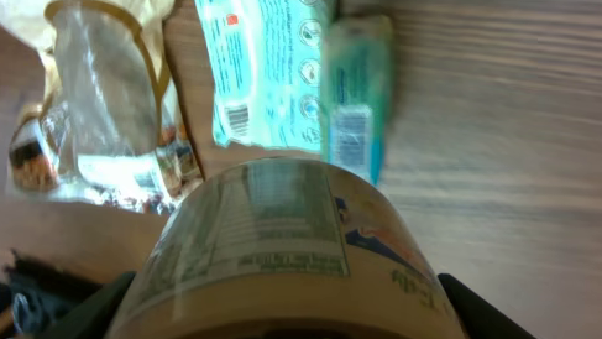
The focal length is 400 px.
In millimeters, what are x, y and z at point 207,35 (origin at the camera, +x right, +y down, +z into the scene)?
(-46, -66, 192)

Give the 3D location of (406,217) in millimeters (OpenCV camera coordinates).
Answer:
(63, 28, 242)

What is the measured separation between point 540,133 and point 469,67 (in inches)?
1.87

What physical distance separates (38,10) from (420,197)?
0.22m

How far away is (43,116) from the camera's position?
26.8cm

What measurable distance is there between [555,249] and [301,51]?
0.17 metres

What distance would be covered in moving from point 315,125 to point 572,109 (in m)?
0.12

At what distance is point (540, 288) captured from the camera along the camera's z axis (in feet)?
0.78

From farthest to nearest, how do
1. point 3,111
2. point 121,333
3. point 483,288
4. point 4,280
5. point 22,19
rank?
1. point 4,280
2. point 3,111
3. point 483,288
4. point 22,19
5. point 121,333

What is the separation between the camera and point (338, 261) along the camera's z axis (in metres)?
0.07

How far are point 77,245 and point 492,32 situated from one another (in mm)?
388

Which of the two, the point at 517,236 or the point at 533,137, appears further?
the point at 517,236

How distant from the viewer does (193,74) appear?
0.24 metres

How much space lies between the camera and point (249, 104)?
0.21 metres

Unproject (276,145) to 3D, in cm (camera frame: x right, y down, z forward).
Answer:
(-1.4, -1.4, 23.0)

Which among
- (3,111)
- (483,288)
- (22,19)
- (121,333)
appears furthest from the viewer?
(3,111)

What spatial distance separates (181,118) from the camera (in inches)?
10.01

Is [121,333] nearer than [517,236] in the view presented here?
Yes

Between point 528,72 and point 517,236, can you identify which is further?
point 517,236

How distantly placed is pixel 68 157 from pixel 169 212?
0.08m

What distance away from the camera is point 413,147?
218 mm

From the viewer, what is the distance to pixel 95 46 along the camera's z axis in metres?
0.20

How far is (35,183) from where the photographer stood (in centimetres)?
27.8
